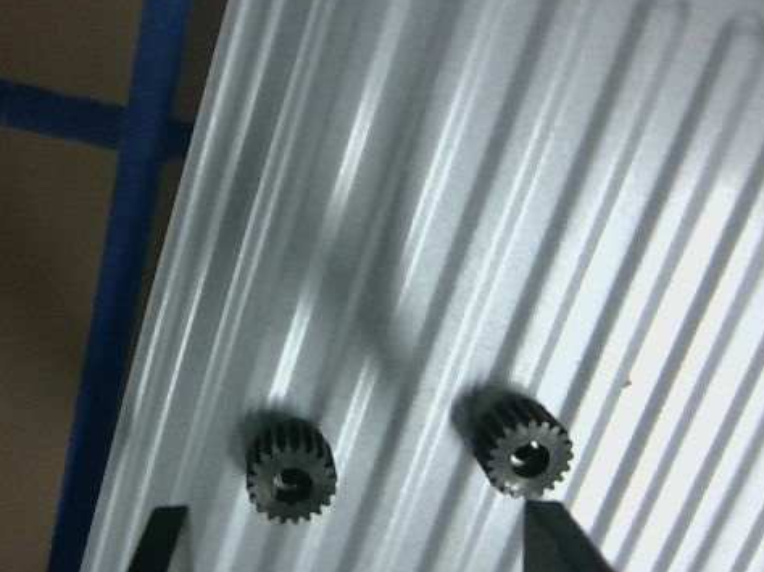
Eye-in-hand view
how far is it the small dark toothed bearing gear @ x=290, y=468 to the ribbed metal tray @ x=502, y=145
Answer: about 9cm
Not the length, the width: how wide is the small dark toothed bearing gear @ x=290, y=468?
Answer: about 2cm
